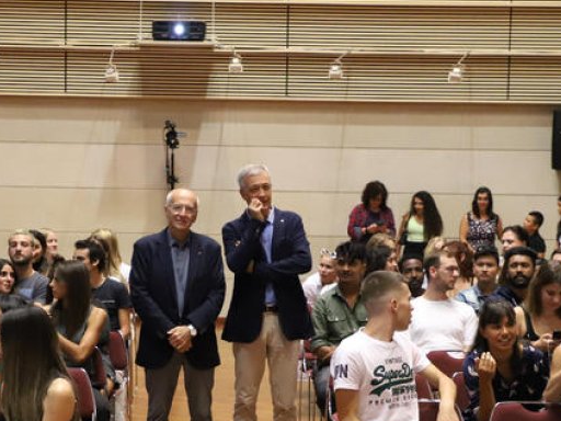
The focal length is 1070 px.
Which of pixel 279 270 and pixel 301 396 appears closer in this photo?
pixel 279 270

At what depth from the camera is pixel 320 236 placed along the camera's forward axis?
471 inches

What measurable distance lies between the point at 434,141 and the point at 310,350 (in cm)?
582

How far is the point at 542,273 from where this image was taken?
5.50m

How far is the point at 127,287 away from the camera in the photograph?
7.36 meters

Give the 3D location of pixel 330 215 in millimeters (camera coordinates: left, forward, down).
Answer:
(-551, 12001, 56)

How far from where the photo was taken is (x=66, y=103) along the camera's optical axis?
1176cm

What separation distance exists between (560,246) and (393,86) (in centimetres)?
261

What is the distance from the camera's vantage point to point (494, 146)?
12.0 metres

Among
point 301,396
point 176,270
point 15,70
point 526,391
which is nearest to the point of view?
point 526,391

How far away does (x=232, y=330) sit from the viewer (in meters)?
5.83

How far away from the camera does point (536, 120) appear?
12.0 m

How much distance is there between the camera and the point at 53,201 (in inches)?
464

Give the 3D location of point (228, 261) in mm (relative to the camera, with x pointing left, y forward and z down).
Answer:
(284, 5800, 277)

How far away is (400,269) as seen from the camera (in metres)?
7.41

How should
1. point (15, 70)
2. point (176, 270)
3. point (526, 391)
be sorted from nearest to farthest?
point (526, 391), point (176, 270), point (15, 70)

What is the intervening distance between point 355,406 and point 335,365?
0.18 metres

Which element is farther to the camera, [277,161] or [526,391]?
[277,161]

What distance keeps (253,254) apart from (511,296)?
156 cm

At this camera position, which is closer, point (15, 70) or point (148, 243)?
point (148, 243)

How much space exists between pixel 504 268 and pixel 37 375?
3376 mm

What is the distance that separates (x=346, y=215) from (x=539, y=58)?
2.72m

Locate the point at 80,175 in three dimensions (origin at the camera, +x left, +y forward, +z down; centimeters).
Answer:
(222, 1178, -38)
